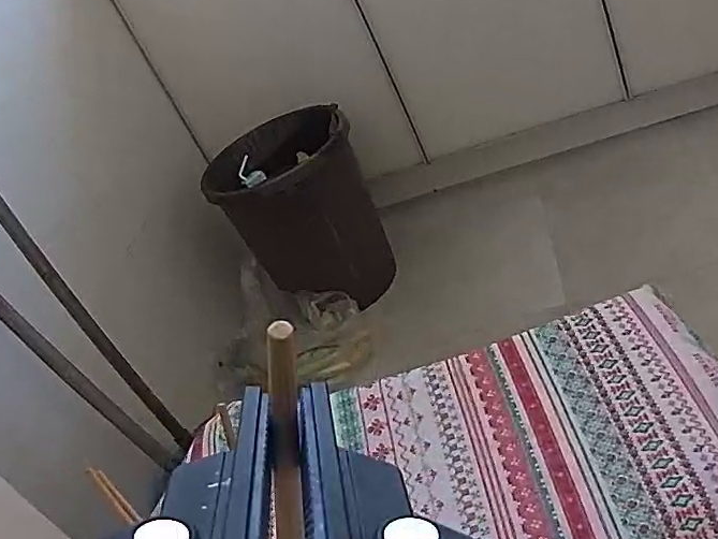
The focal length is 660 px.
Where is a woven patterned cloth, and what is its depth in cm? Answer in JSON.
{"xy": [592, 440], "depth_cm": 42.2}
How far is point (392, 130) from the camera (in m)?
1.186
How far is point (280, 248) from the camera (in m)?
1.038
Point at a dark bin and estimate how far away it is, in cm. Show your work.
Position in the image: (311, 222)
Opposite edges: (242, 238), (369, 195)
Size in pixels = √((369 - 242)² + (238 - 195)²) = 134 px
Physical size ≈ 21.3 cm
Distance from the camera = focal length · physical size / size in pixels = 660 · 21.3 / 134 = 104.9 cm
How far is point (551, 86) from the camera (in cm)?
108.1
